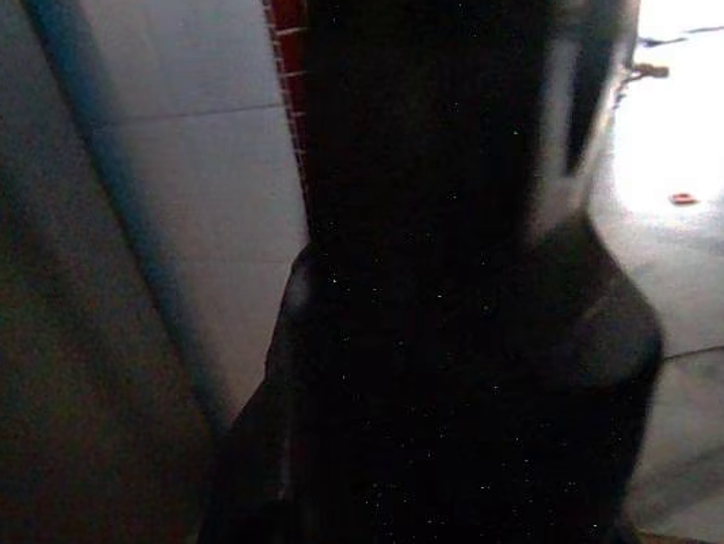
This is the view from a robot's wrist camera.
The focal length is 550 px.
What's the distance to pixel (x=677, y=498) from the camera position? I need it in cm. ~85 centimetres
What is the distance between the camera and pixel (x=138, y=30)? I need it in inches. ~27 inches
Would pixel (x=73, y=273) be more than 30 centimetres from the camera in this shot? Yes
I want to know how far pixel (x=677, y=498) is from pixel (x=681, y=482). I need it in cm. ~3 centimetres
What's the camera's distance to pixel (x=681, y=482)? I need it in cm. ~87 centimetres
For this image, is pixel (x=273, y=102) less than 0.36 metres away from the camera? No
